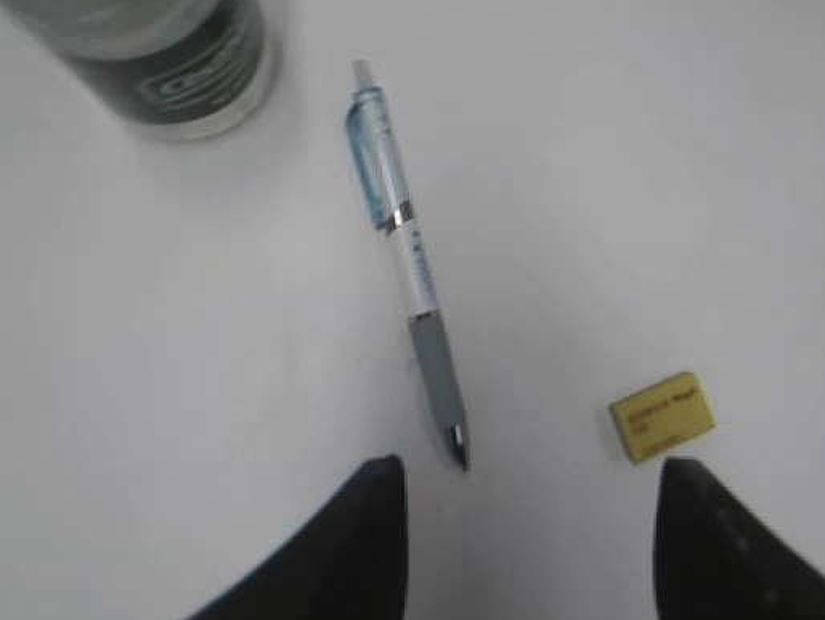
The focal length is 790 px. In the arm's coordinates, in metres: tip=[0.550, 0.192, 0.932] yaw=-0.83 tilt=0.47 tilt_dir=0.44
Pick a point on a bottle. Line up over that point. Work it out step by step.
Bottle: at (158, 26)
Spot straight below the gripper: (456, 429)
Error right in the picture ≈ -0.080 m
Error up in the picture ≈ 0.106 m
Picture right, in the arm's axes = (cos(yaw), sin(yaw)) = (cos(-0.83), sin(-0.83)) = (0.675, -0.738)
Picture up, in the arm's axes = (-sin(yaw), cos(yaw)) = (0.738, 0.675)
Move = error right × picture right + error up × picture up = -0.080 × (0.675, -0.738) + 0.106 × (0.738, 0.675) = (0.024, 0.131) m
Goal = tip + move = (0.550, 0.192) + (0.024, 0.131) = (0.574, 0.323) m
Length of the move = √(0.024² + 0.131²) = 0.133 m
Already lined up (within 0.02 m)? 0.133 ≥ 0.02, so no
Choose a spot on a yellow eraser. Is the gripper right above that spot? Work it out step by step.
Yellow eraser: at (668, 413)
Spot straight below the gripper: (456, 429)
Error right in the picture ≈ 0.074 m
Error up in the picture ≈ 0.005 m
Picture right, in the arm's axes = (cos(yaw), sin(yaw)) = (cos(-0.83), sin(-0.83)) = (0.675, -0.738)
Picture up, in the arm's axes = (-sin(yaw), cos(yaw)) = (0.738, 0.675)
Move = error right × picture right + error up × picture up = 0.074 × (0.675, -0.738) + 0.005 × (0.738, 0.675) = (0.054, -0.051) m
Goal = tip + move = (0.550, 0.192) + (0.054, -0.051) = (0.604, 0.141) m
Length of the move = √(0.054² + (-0.051)²) = 0.074 m
Lined up (within 0.02 m)? 0.074 ≥ 0.02, so no
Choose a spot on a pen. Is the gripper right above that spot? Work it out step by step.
Pen: at (369, 130)
Spot straight below the gripper: (456, 429)
Error right in the picture ≈ -0.031 m
Error up in the picture ≈ 0.103 m
Picture right, in the arm's axes = (cos(yaw), sin(yaw)) = (cos(-0.83), sin(-0.83)) = (0.675, -0.738)
Picture up, in the arm's axes = (-sin(yaw), cos(yaw)) = (0.738, 0.675)
Move = error right × picture right + error up × picture up = -0.031 × (0.675, -0.738) + 0.103 × (0.738, 0.675) = (0.055, 0.092) m
Goal = tip + move = (0.550, 0.192) + (0.055, 0.092) = (0.605, 0.284) m
Length of the move = √(0.055² + 0.092²) = 0.107 m
Lined up (within 0.02 m)? 0.107 ≥ 0.02, so no
